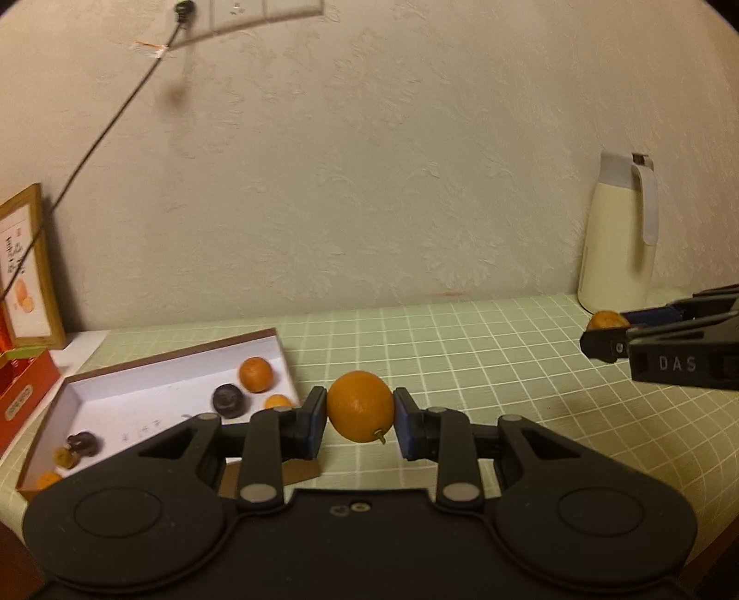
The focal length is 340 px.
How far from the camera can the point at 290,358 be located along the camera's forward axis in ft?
1.486

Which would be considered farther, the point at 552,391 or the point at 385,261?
the point at 385,261

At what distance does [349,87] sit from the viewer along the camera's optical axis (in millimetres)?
430

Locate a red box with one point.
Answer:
[23,393]

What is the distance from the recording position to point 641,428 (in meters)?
0.263

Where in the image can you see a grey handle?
(650,207)

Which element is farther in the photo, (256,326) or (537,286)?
(537,286)

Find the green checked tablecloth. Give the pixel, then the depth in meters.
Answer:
(462, 350), 0.438 meters

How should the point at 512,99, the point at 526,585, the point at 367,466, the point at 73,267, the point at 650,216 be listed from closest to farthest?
1. the point at 526,585
2. the point at 367,466
3. the point at 650,216
4. the point at 512,99
5. the point at 73,267

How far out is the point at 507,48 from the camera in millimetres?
391

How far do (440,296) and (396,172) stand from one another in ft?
0.728

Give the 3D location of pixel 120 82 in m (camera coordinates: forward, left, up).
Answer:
(0.383, 0.425, 0.404)

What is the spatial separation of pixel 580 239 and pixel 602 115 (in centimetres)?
24.7

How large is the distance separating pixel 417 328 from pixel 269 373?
22.4cm

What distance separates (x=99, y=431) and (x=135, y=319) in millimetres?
328

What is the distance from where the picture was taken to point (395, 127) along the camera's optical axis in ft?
1.508

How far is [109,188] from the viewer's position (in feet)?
1.540

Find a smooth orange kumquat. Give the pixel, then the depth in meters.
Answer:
(361,406), 0.137 meters

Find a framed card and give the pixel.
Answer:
[27,273]

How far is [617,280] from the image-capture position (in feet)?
1.403

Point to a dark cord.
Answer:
[101,138]

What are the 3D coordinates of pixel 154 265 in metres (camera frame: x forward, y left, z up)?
(0.541, 0.382, 0.087)

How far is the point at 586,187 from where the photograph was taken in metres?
0.490
